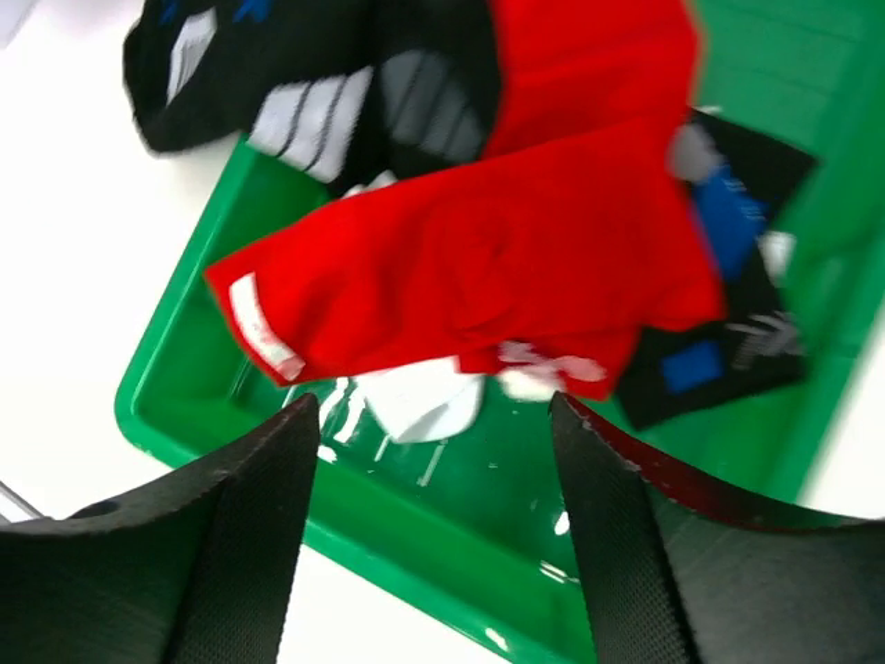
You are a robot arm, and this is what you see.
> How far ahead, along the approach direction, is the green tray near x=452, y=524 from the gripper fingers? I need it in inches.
Approximately 0.5 in.
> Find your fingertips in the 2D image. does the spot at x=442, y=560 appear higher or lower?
Lower.
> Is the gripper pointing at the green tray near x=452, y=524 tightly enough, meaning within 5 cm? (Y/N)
N.
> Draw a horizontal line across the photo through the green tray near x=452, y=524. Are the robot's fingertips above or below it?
Above.
